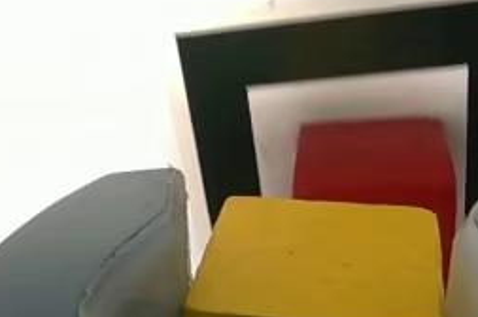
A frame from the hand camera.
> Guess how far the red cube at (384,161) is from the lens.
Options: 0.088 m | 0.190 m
0.190 m
